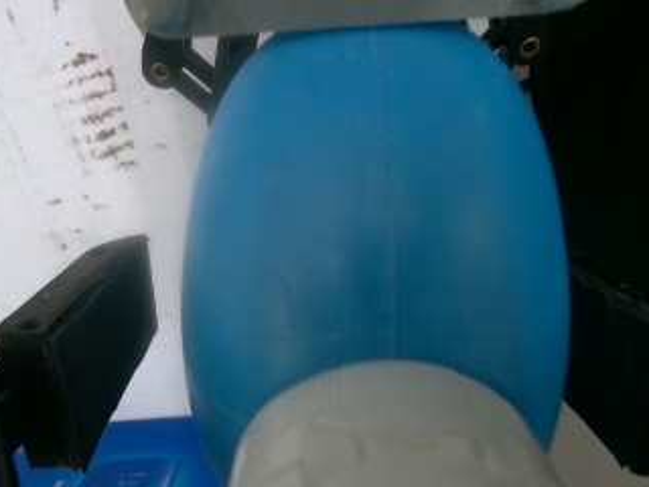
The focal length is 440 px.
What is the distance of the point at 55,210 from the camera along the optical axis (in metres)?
0.280

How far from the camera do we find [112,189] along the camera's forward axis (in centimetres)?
27.6

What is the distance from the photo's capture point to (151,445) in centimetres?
31.0

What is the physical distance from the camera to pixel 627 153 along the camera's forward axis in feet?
1.175

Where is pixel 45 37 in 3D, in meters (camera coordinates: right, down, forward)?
(-0.166, -0.123, 0.246)

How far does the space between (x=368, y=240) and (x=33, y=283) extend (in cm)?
32.0

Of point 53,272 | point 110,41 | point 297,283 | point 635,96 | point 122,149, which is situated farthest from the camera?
point 635,96

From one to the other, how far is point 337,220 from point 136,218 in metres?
0.254

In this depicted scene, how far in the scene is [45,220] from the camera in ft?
0.927

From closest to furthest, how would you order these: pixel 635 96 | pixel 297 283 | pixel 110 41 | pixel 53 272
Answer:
pixel 297 283, pixel 110 41, pixel 53 272, pixel 635 96

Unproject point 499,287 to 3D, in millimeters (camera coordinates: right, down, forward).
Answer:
(25, 6, 65)

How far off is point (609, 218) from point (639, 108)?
0.085m

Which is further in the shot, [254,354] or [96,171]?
[96,171]

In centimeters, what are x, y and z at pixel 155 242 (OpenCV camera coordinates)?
(-11.5, -0.1, 28.8)

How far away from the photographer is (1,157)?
10.57 inches

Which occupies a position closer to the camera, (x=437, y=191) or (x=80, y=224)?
(x=437, y=191)

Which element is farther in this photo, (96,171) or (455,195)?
(96,171)

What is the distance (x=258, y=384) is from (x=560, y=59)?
369 millimetres

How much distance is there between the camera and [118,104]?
0.259 metres

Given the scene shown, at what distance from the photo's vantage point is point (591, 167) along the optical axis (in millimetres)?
366

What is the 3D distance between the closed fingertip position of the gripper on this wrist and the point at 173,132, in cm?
19.4

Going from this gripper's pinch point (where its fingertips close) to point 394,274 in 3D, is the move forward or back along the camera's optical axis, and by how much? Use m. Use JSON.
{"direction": "back", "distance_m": 0.049}

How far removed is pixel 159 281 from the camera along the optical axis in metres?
0.297

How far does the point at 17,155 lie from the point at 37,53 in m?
0.066

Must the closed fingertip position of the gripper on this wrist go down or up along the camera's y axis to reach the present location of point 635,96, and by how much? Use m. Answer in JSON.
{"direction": "up", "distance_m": 0.116}

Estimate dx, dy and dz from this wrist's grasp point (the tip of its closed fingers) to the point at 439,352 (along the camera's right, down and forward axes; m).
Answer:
(0.016, 0.009, -0.048)
